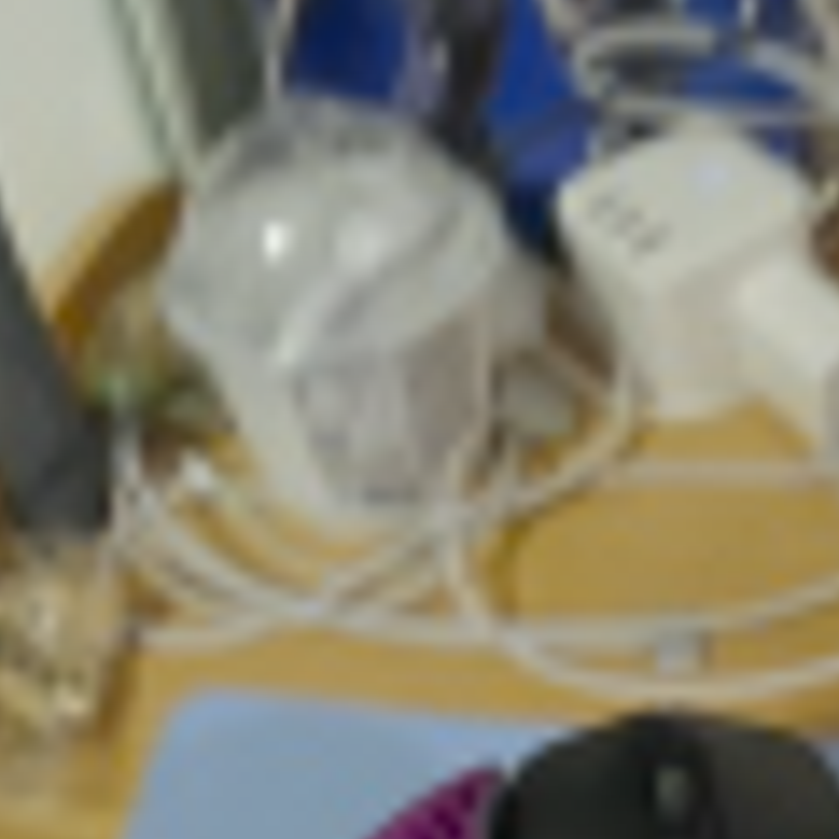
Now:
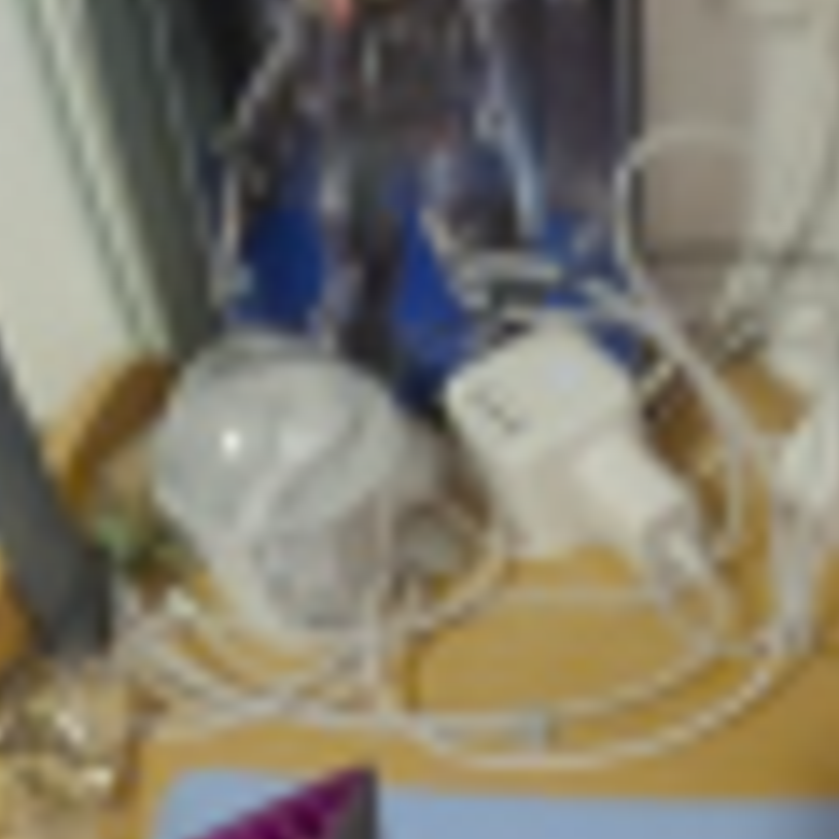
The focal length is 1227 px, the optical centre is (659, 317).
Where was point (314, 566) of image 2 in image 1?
[378, 414]
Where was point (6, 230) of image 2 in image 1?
[3, 32]
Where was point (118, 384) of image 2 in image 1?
[134, 212]
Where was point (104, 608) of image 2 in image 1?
[101, 480]
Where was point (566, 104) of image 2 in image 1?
out of view
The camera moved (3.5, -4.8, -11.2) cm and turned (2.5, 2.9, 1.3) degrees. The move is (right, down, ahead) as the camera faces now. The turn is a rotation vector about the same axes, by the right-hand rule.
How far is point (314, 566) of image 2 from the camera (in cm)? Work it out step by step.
In image 1: (378, 414)
Lens distortion: too large to triangulate
Estimated depth: about 42.1 cm
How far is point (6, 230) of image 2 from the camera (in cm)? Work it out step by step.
In image 1: (3, 32)
Lens distortion: too large to triangulate
Estimated depth: about 58.7 cm
